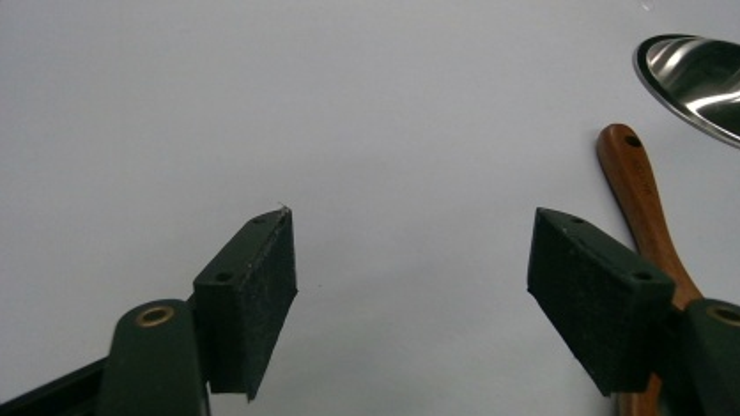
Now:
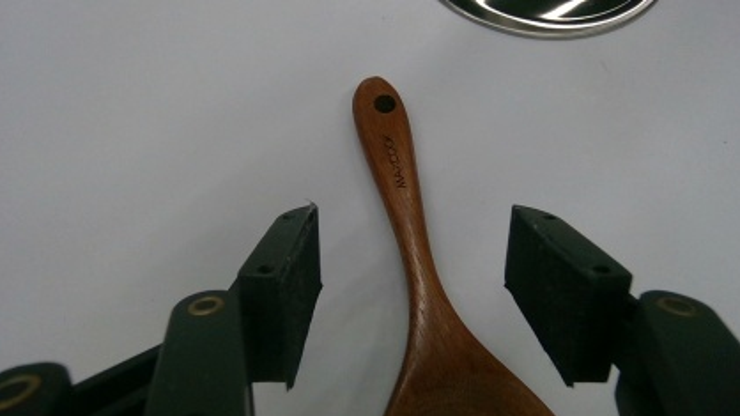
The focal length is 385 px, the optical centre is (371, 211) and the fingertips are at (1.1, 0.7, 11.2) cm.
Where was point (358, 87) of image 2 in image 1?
[606, 128]
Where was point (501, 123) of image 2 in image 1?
[714, 191]
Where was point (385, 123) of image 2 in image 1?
[633, 152]
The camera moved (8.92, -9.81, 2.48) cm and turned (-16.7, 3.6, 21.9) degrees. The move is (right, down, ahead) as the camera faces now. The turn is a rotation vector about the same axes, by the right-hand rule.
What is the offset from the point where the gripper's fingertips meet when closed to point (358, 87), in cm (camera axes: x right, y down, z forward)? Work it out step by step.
In image 1: (606, 128)
Lens distortion: small
Corrected for the turn = (606, 128) rotated by (16.7, -3.6, -21.9) degrees = (531, -85)
Parallax in x = 531 − 358 = 173 px
Pixels from centre = 531 − 371 = 160 px
Depth = (focal length × move right − pixels from centre × move ahead) / parallax = (385 × 8.92 − 160 × 2.48) / 173 = (3434.2 − 396.8) / 173 = 3037.4 / 173 = 17.6 cm
Right of the camera = (x − centre x) × depth / focal length = (358 − 371) × 17.6 / 385 = -0.6 cm
Down from the camera = (y − centre y) × depth / focal length = (87 − 211) × 17.6 / 385 = -5.7 cm
Offset = (right, down, depth) − fingertips = (-0.6, -5.7, 17.6) − (1.1, 0.7, 11.2) = (-1.7, -6.4, 6.4) cm
Would closing now pinch that exact spot? no
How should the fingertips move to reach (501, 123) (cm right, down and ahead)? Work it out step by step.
In image 1: (714, 191)
Lens distortion: small
Corrected for the turn = (714, 191) rotated by (16.7, -3.6, -21.9) degrees = (652, -53)
Parallax in y = -53 − 123 = -176 px
Pixels from centre = -53 − 211 = -264 px
Depth = (focal length × move down − pixels from centre × move ahead) / parallax = (385 × (-9.81) − (-264) × 2.48) / (-176) = (-3776.85 − (-654.72)) / (-176) = -3122.13 / (-176) = 17.7 cm
Right of the camera = (x − centre x) × depth / focal length = (501 − 371) × 17.7 / 385 = 6.0 cm
Down from the camera = (y − centre y) × depth / focal length = (123 − 211) × 17.7 / 385 = -4.0 cm
Offset = (right, down, depth) − fingertips = (6.0, -4.0, 17.7) − (1.1, 0.7, 11.2) = (4.9, -4.7, 6.5) cm
Would closing now pinch that exact spot? no
